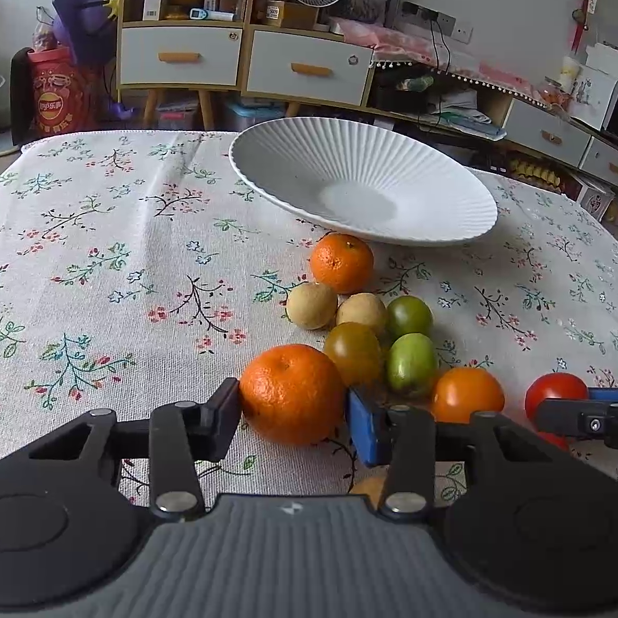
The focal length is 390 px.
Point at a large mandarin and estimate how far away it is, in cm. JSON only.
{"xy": [292, 394], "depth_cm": 13.9}
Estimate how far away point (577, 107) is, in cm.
120.0
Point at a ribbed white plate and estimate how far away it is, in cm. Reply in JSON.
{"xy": [408, 167], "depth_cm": 33.6}
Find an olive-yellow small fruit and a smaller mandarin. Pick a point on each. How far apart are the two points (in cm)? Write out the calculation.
Olive-yellow small fruit: pixel (352, 352), depth ≈ 17.5 cm
Smaller mandarin: pixel (342, 262), depth ≈ 21.9 cm
Difference in the image plane ≈ 4.5 cm
Depth difference = 21.9 − 17.5 = 4.4 cm
Total distance = √(difference in the image plane² + depth difference²) = √(4.5² + 4.4²) = 6.3 cm
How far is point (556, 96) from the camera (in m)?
1.198
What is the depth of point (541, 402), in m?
0.163
